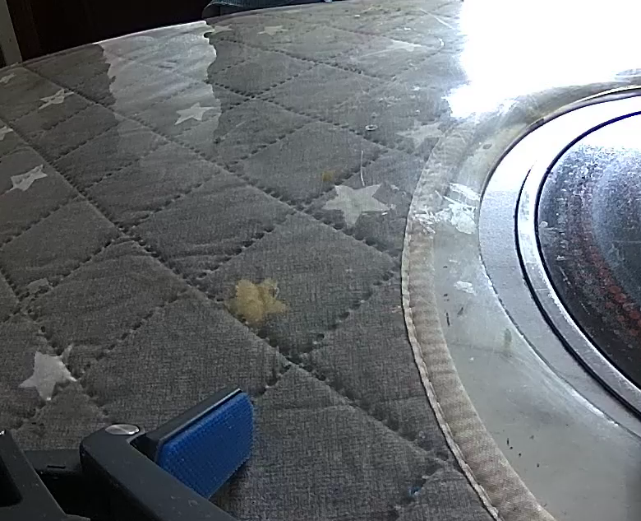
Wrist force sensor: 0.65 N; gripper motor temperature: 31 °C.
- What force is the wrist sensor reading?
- 0.65 N
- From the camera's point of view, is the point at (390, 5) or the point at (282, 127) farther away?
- The point at (390, 5)
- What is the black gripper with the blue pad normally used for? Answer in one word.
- Grasping
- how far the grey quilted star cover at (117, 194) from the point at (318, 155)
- 9.6cm
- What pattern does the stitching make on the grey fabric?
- The stitching makes a diamond-shaped grid.
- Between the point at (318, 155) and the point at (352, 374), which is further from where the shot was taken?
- The point at (318, 155)
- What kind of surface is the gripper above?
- A table with a quilted cloth
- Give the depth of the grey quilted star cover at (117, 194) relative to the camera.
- 27.4cm
